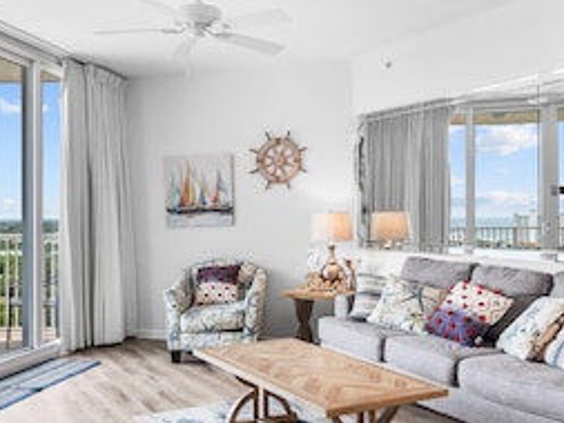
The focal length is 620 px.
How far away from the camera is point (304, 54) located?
5.61 m

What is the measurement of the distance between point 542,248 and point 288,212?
7.82ft

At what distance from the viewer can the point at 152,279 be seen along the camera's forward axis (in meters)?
6.03

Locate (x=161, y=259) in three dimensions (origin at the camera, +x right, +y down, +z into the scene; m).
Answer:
(-1.20, 0.47, 6.04)

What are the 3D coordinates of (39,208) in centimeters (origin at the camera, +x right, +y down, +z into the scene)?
(-198, -3, 488)

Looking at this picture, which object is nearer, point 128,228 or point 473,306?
point 473,306

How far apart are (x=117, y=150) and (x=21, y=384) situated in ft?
7.79

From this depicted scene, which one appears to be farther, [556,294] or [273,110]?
[273,110]

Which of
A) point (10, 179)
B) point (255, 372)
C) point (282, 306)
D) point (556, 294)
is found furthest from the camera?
point (282, 306)

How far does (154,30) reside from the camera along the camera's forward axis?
4.26 m

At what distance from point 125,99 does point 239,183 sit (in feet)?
4.66

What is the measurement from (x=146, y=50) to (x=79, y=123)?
933mm

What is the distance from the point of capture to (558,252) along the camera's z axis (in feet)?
13.4

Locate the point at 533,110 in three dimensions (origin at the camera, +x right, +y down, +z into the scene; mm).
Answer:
(1588, -647, 4211)

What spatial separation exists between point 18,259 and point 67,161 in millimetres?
944

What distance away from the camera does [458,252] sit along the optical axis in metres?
4.70

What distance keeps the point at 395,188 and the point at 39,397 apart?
318 cm

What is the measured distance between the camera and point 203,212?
19.7ft

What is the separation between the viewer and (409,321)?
423cm

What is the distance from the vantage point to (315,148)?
5915 mm

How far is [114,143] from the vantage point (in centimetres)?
578

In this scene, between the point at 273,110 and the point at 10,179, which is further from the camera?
the point at 273,110

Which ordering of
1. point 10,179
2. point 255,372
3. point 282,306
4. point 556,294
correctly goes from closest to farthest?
point 255,372
point 556,294
point 10,179
point 282,306
